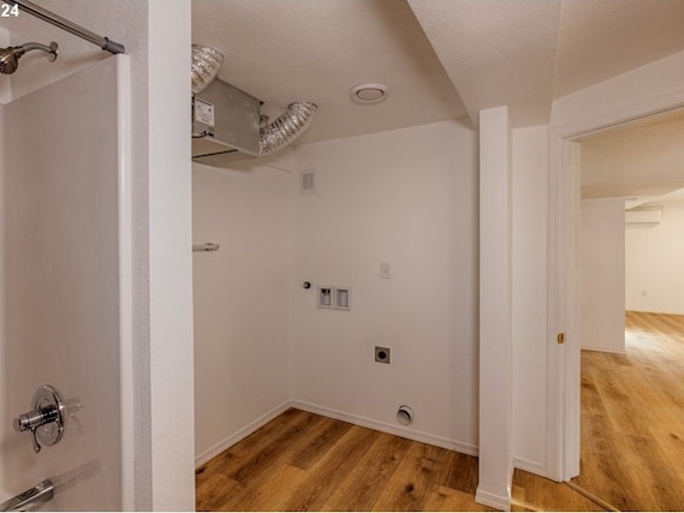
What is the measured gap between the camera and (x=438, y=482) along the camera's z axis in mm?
1975

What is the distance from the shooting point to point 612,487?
1.93 metres

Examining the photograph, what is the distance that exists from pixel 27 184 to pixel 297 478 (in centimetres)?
194

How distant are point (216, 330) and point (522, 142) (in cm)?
224

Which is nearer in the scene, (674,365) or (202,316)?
(202,316)

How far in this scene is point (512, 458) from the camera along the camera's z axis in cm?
209

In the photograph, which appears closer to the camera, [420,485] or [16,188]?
[16,188]

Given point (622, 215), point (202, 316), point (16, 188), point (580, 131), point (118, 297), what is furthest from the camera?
point (622, 215)

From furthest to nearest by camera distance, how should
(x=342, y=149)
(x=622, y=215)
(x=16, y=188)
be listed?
1. (x=622, y=215)
2. (x=342, y=149)
3. (x=16, y=188)

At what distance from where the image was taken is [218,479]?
202 cm

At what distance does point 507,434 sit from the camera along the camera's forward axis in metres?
1.79

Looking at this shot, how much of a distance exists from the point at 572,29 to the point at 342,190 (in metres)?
1.68

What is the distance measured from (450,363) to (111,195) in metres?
2.13

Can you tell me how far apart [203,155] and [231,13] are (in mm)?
900

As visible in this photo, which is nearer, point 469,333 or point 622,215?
point 469,333

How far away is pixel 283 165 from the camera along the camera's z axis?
2789 mm

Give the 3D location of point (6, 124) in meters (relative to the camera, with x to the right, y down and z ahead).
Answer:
(-1.18, -0.47, 1.23)

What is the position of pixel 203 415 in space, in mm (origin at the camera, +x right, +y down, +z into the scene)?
(-868, 998, 2180)

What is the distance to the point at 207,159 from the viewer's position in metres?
2.09

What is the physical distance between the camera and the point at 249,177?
250 cm

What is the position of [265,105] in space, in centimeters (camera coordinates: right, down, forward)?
(-47, -92, 210)

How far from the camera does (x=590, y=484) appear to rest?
1.95 m

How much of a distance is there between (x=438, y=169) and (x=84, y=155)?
1.96 meters
